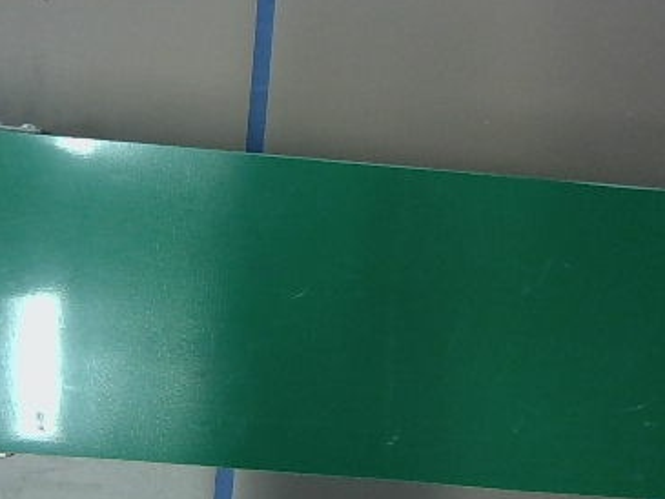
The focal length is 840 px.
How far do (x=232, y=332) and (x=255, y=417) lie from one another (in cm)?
4.2

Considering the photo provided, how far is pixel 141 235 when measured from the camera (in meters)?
0.403

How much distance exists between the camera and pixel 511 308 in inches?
16.32

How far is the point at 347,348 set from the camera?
40.9cm

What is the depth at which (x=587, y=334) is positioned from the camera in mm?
416

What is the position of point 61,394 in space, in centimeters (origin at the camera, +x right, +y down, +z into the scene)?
(-13.0, 6.9, 40.0)

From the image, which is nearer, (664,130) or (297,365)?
(297,365)

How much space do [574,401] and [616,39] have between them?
0.211 meters

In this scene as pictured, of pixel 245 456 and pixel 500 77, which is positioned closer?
pixel 245 456

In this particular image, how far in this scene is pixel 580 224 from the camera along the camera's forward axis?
417 millimetres

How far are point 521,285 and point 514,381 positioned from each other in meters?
0.047

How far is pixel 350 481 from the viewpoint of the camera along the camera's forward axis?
18.72 inches

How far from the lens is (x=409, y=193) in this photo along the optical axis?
16.19 inches

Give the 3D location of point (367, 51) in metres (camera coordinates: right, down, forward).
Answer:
(0.019, -0.112, 0.474)

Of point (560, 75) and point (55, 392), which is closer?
point (55, 392)

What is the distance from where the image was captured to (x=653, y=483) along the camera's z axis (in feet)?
1.367

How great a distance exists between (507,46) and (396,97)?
70 mm

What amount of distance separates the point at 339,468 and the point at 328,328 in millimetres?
67

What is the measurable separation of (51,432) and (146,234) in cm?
10.5

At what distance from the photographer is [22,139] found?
397mm

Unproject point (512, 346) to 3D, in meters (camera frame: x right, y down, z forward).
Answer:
(0.087, 0.047, 0.414)
